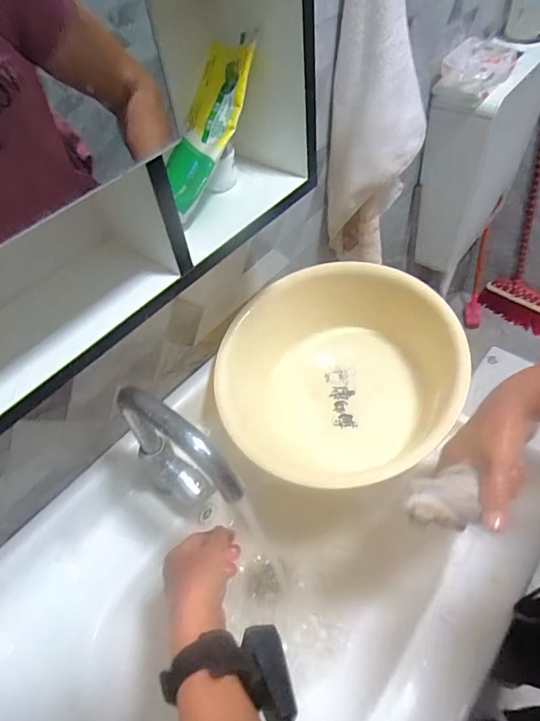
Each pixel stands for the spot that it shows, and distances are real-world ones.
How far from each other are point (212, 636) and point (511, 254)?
65.14 inches

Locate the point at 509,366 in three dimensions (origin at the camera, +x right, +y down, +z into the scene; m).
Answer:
(0.822, 0.021, 1.557)

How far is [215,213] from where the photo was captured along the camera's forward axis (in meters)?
0.484

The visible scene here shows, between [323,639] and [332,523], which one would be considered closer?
[323,639]

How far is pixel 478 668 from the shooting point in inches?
17.74

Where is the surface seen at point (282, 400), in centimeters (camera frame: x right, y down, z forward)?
(1.8, 5.7, 65.2)

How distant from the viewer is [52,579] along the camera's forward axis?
533 mm

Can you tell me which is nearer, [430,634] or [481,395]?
[430,634]

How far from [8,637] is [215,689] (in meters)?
0.316

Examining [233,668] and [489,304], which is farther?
[489,304]

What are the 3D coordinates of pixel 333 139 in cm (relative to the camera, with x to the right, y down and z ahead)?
(8.8, -30.4, 62.6)

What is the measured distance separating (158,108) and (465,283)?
57.72 inches

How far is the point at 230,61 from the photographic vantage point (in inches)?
16.59

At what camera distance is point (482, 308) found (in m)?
1.695

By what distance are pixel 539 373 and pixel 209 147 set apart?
370 mm

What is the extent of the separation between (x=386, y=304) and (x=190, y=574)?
1.416ft

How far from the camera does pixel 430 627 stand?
0.493 meters

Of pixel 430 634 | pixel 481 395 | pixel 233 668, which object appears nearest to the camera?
pixel 233 668

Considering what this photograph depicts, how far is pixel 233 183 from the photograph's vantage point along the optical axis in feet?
1.540

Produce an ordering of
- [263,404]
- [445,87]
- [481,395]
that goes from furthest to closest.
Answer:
[481,395]
[445,87]
[263,404]

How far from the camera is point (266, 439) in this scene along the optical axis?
585 mm

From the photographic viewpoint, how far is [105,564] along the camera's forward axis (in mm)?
555

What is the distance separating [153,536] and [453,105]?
86.5cm
